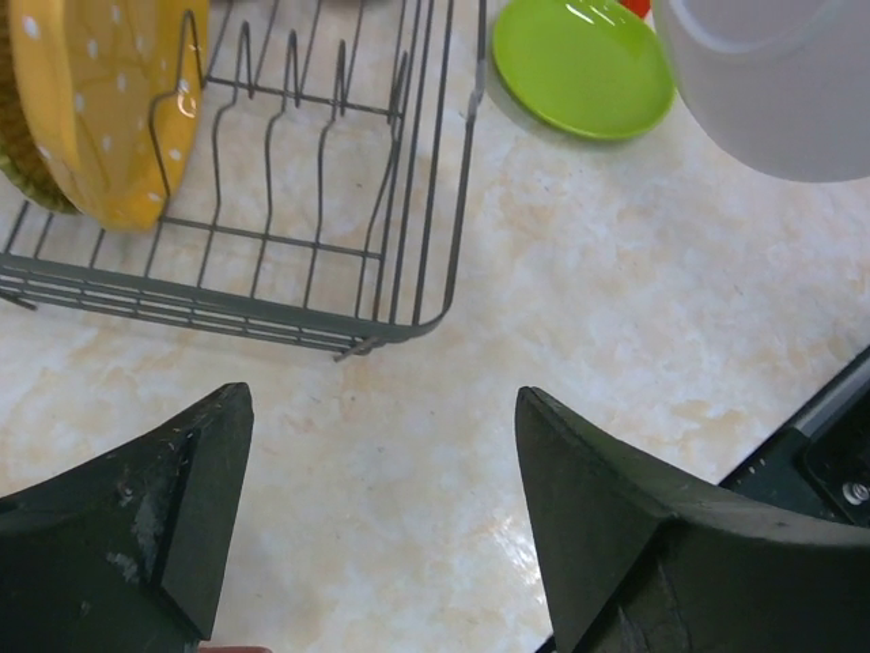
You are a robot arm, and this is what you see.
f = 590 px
- how far ahead along the gripper direction is the lime-green plate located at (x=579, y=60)
Measure in millimeters. Number only.
= 388
- how far ahead along the gripper direction is the dish rack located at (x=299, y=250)
Measure in millimeters. Number only.
= 195
- To grab the lime-green plate, do I steer left or right?
= right
